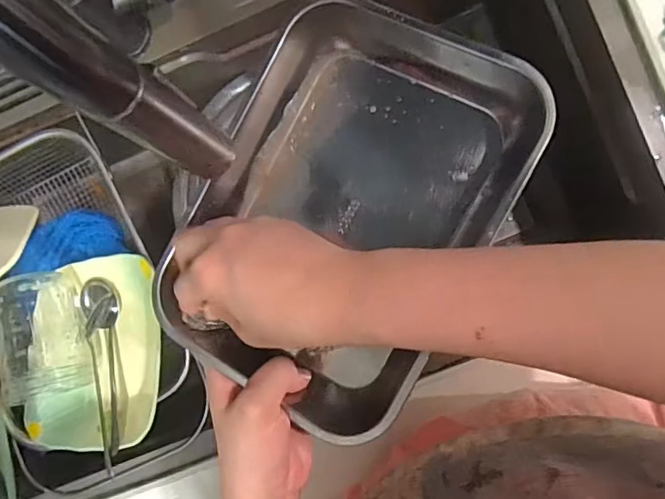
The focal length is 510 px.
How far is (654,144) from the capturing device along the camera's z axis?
466 millimetres

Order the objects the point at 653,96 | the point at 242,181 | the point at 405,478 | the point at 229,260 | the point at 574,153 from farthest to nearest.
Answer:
the point at 574,153, the point at 653,96, the point at 242,181, the point at 405,478, the point at 229,260

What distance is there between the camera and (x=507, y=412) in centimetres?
35.0

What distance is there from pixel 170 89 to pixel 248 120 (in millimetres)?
142

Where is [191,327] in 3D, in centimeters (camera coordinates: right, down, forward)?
(-9.8, 5.4, 35.1)

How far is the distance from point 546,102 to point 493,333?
14.3cm

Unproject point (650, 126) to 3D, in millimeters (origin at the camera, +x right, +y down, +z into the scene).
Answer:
(289, -113, 463)

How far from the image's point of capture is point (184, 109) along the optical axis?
23.4cm

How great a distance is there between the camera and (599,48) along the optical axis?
1.559 feet

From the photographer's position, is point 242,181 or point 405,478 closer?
point 405,478

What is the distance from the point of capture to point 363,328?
0.260 meters

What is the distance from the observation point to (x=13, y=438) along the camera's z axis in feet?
1.695

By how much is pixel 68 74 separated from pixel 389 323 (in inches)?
6.87

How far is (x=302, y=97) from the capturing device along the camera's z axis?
36.6 centimetres

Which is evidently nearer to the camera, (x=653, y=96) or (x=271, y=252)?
(x=271, y=252)

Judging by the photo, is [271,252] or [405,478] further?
[405,478]

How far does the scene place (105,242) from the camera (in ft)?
1.813

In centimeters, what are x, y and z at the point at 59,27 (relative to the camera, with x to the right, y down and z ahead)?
(-9.0, -7.3, 16.3)

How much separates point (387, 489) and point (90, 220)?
1.402 feet

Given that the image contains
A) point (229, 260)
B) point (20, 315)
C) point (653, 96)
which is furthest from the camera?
point (20, 315)

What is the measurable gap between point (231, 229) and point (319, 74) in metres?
0.141

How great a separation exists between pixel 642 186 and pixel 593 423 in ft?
0.942

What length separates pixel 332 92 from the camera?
366 mm
